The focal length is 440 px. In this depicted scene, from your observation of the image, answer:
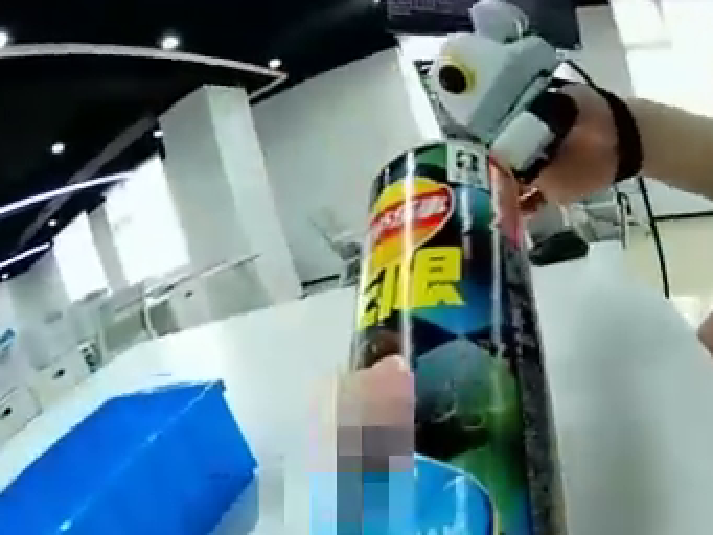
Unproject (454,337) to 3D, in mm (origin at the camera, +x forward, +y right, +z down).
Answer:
(114, 26, 18)

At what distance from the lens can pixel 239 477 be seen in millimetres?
275

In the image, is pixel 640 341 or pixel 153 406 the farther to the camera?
pixel 153 406

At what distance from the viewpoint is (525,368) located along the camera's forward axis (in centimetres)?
11.1

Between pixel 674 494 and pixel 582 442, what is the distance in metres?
0.067

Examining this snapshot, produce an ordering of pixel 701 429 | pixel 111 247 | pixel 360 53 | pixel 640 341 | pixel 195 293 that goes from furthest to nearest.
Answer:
1. pixel 111 247
2. pixel 360 53
3. pixel 195 293
4. pixel 640 341
5. pixel 701 429

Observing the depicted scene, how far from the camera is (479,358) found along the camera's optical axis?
4.30 inches

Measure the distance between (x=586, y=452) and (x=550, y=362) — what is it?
0.387 feet

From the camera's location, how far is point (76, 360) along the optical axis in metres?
2.155

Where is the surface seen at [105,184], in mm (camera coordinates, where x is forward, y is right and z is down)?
(5216, -3413, -1278)

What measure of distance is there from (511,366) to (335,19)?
4.732 meters

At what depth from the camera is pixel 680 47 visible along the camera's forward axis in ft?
10.170

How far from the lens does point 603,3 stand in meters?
3.372

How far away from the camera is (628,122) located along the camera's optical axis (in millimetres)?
261

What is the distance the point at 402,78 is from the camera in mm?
4613

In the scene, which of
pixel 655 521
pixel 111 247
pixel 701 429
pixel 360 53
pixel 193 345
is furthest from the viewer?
pixel 111 247

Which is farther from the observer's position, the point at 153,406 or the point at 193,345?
the point at 193,345

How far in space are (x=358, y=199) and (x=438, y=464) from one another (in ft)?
16.474

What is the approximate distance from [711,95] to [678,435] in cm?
464.6

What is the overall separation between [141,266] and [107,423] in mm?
5533

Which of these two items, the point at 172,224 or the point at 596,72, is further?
the point at 172,224

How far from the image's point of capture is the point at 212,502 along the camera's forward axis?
246mm

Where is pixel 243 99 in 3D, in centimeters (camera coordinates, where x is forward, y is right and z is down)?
(470.5, -134.8, -195.1)
